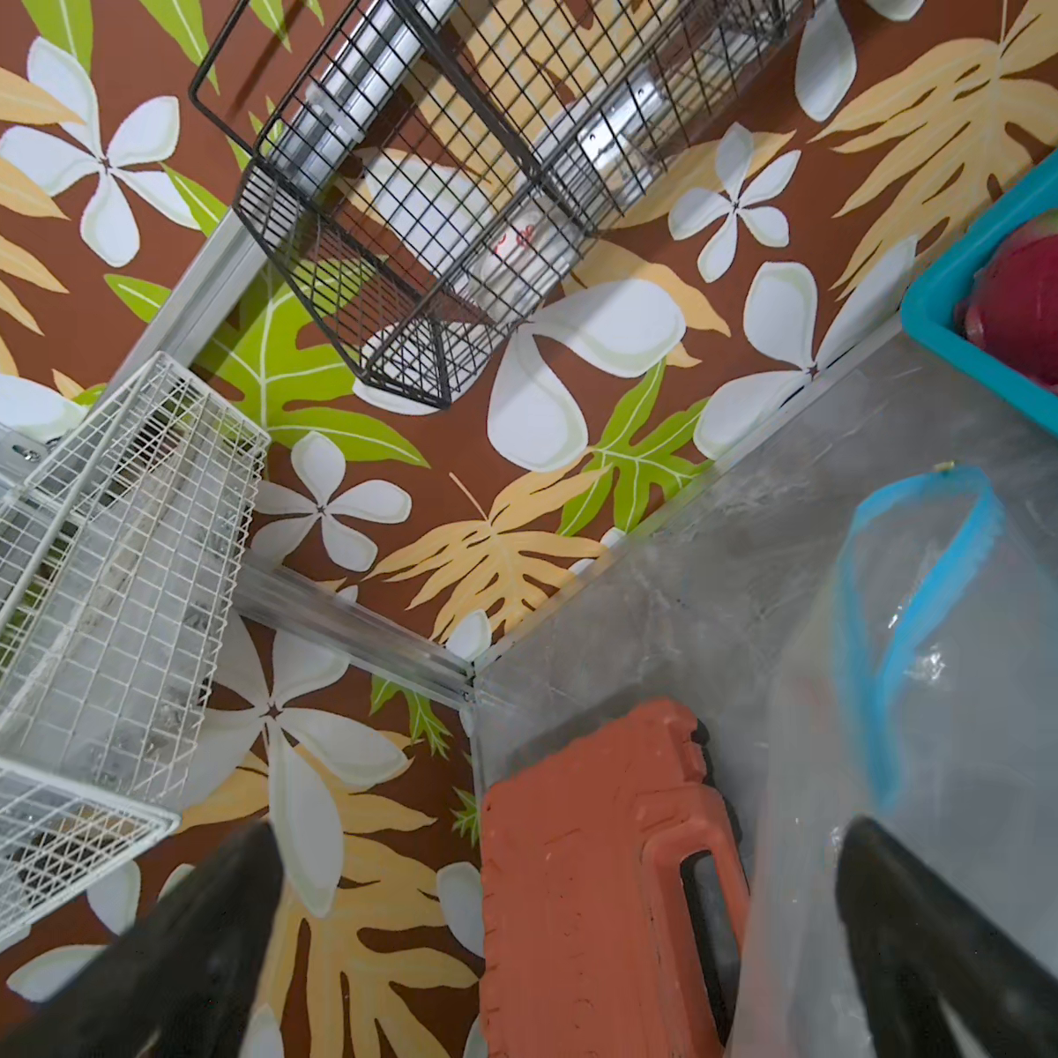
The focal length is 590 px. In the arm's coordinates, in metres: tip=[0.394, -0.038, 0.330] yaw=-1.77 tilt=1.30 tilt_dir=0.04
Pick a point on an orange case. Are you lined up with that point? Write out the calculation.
Orange case: at (594, 824)
Spot straight below the gripper: (995, 1018)
Gap right in the picture: about -0.181 m
Gap up in the picture: about 0.101 m
Picture right, in the arm's axes = (cos(yaw), sin(yaw)) = (cos(-1.77), sin(-1.77)) = (-0.198, -0.980)
Picture up, in the arm's axes = (-sin(yaw), cos(yaw)) = (0.980, -0.198)
Move = gap right * picture right + gap up * picture up = -0.181 * (-0.198, -0.980) + 0.101 * (0.980, -0.198) = (0.135, 0.157) m
New position = tip + move = (0.394, -0.038) + (0.135, 0.157) = (0.529, 0.119) m
Distance to move = sqrt(0.135^2 + 0.157^2) = 0.207 m
Lined up (within 0.02 m)? 0.207 >= 0.02, so no
